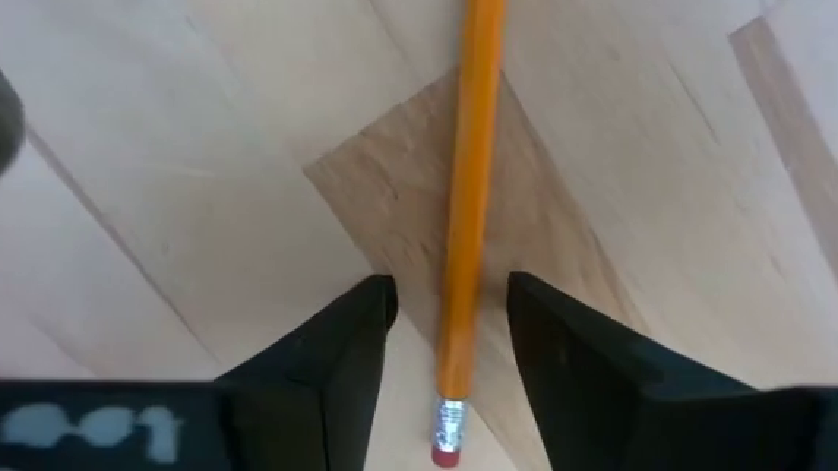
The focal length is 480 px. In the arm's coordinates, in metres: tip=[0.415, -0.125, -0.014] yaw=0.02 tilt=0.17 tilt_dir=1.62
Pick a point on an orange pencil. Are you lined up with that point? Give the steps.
Orange pencil: at (467, 195)
Going straight down, the gripper lands at: (447, 295)
Gap right in the image ~ 0.001 m
Gap up in the image ~ 0.025 m
Image right, in the arm's axes = (cos(yaw), sin(yaw)) = (cos(0.02), sin(0.02)) = (1.000, 0.020)
Image up, in the arm's axes = (-sin(yaw), cos(yaw)) = (-0.020, 1.000)
Move = gap right * image right + gap up * image up = 0.001 * (1.000, 0.020) + 0.025 * (-0.020, 1.000) = (0.001, 0.025) m
New position = tip + move = (0.415, -0.125) + (0.001, 0.025) = (0.416, -0.100) m
Length of the move = sqrt(0.001**2 + 0.025**2) = 0.025 m
Lined up (within 0.02 m)? 0.025 >= 0.02, so no
